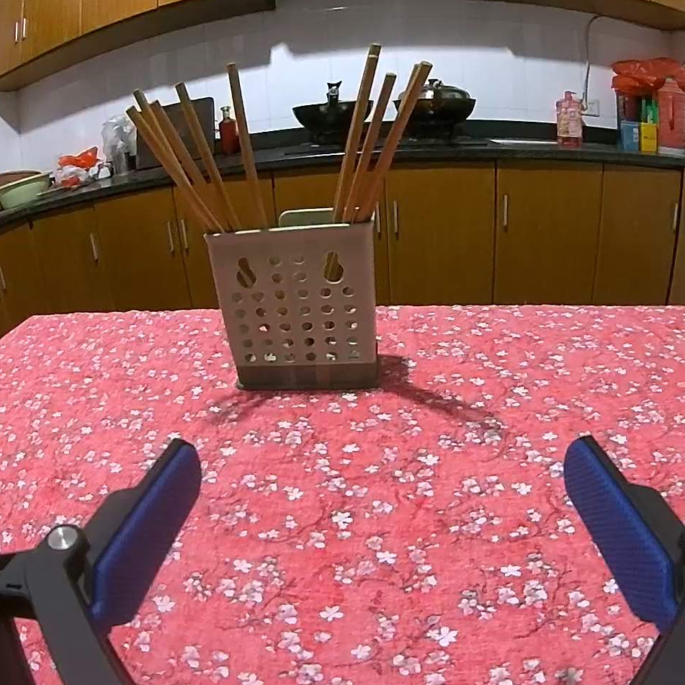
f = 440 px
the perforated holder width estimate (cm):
12.8
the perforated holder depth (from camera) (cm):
34.1
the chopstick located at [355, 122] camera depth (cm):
28.0
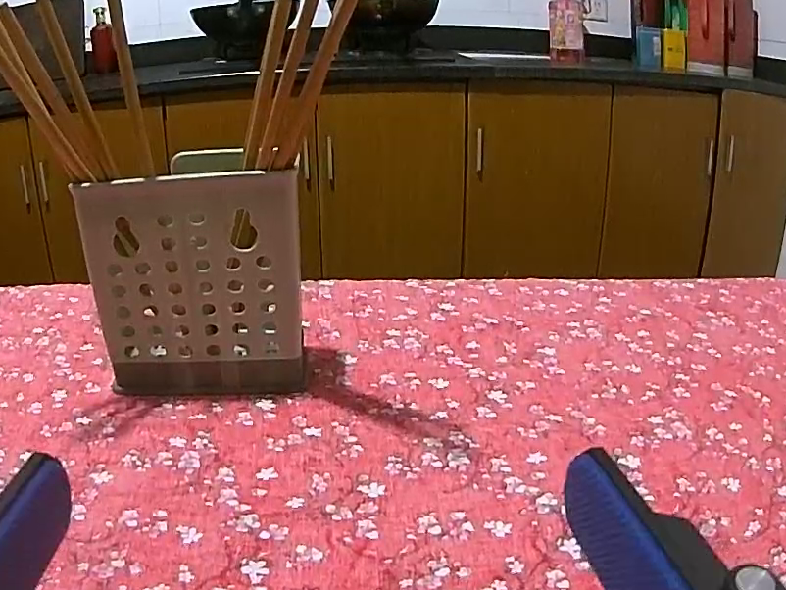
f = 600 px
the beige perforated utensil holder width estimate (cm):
12.8
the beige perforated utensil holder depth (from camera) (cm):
34.4
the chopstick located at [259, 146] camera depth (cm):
32.4
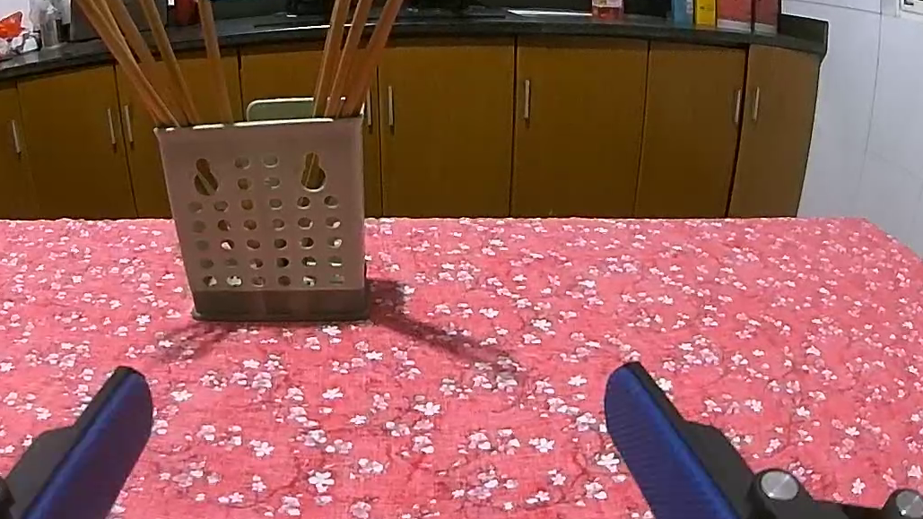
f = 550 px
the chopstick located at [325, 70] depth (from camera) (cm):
31.5
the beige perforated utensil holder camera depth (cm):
34.7
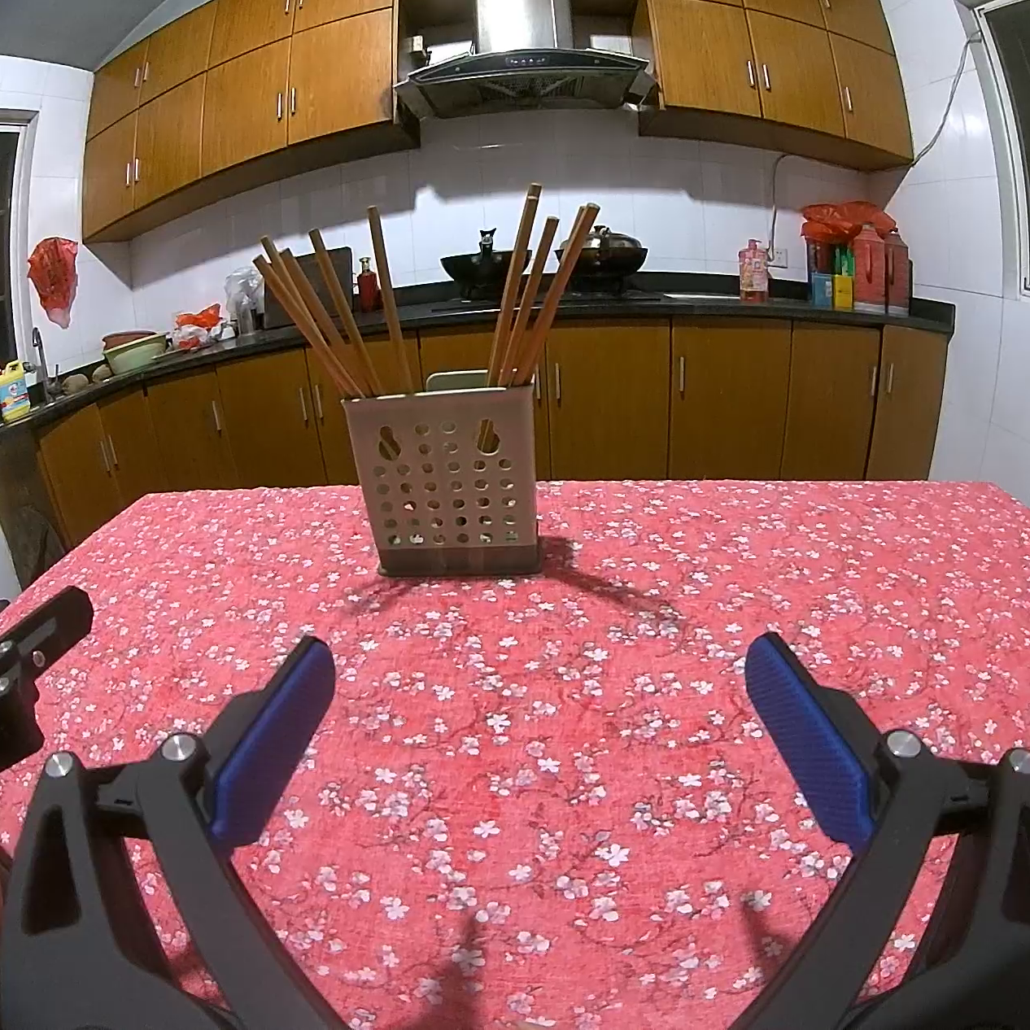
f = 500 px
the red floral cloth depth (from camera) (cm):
19.6
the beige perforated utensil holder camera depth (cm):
34.1
